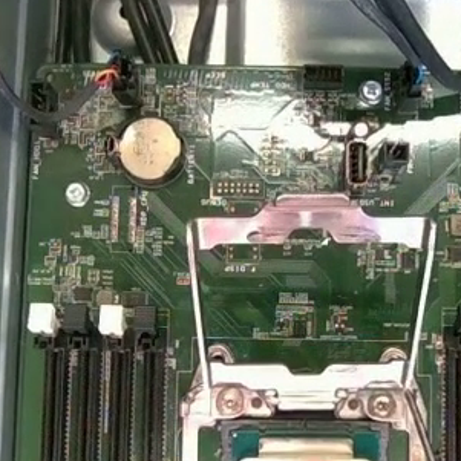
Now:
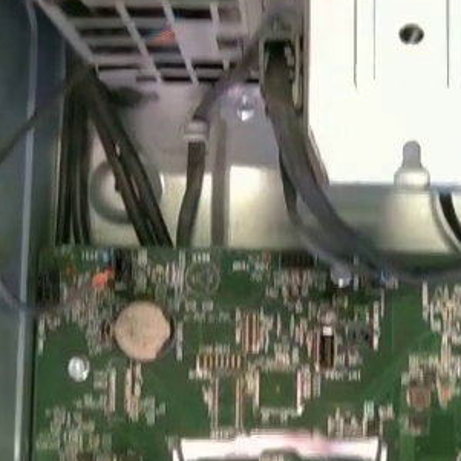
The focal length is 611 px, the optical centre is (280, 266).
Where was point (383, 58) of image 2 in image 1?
out of view
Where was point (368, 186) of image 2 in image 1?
out of view
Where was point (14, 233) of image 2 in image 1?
[8, 33]
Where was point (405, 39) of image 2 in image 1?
out of view
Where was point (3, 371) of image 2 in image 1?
out of view
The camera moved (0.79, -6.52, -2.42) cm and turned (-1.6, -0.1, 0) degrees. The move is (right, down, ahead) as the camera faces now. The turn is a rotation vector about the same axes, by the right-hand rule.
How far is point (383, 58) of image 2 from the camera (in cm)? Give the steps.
Same point in image 1: out of view, so can't triangulate
Estimated depth ≈ 14.2 cm
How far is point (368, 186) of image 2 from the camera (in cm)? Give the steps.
Same point in image 1: out of view, so can't triangulate
Estimated depth ≈ 14.3 cm
